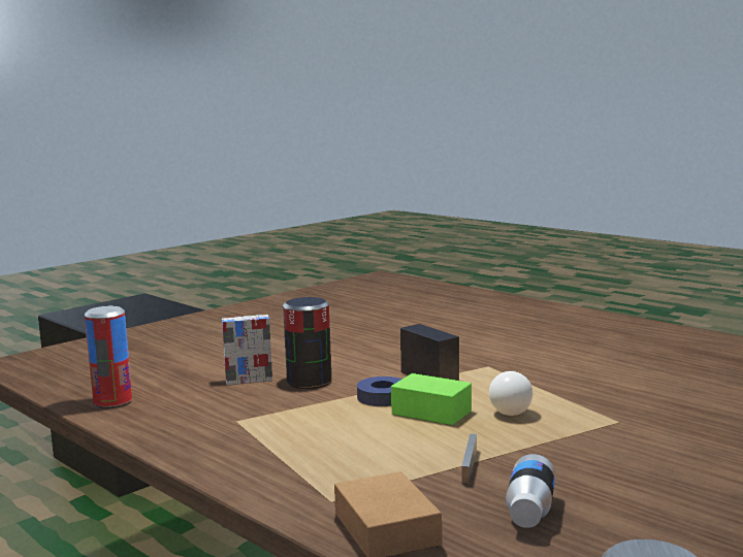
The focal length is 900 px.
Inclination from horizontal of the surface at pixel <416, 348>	90 degrees
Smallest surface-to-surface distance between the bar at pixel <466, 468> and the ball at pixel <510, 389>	98 mm
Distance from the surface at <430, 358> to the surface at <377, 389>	104 mm
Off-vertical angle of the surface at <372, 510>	90 degrees
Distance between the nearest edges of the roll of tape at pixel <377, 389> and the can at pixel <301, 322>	62 mm
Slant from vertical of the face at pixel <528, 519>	0 degrees
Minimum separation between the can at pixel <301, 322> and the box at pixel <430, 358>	106 mm
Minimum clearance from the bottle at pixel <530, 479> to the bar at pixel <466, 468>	49 mm
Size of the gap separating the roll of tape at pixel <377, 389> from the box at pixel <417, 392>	7 mm
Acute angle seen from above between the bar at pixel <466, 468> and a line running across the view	78 degrees
